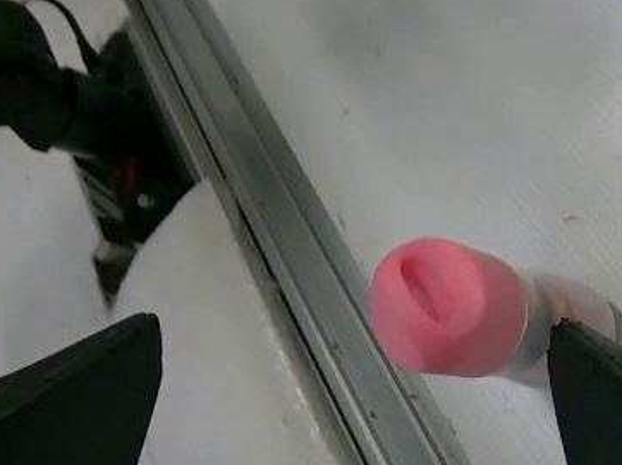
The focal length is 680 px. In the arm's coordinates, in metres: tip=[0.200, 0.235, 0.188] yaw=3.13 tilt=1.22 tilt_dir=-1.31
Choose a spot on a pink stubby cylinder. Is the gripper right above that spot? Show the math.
Pink stubby cylinder: at (454, 309)
Spot straight below the gripper: (481, 352)
Error right in the picture ≈ -0.003 m
Error up in the picture ≈ 0.011 m
Picture right, in the arm's axes = (cos(yaw), sin(yaw)) = (cos(3.13), sin(3.13)) = (-1.000, 0.012)
Picture up, in the arm's axes = (-sin(yaw), cos(yaw)) = (-0.012, -1.000)
Move = error right × picture right + error up × picture up = -0.003 × (-1.000, 0.012) + 0.011 × (-0.012, -1.000) = (0.003, -0.011) m
New position = tip + move = (0.200, 0.235) + (0.003, -0.011) = (0.203, 0.224) m
Distance to move = √(0.003² + (-0.011)²) = 0.011 m
Lined up (within 0.02 m)? 0.011 < 0.02, so yes
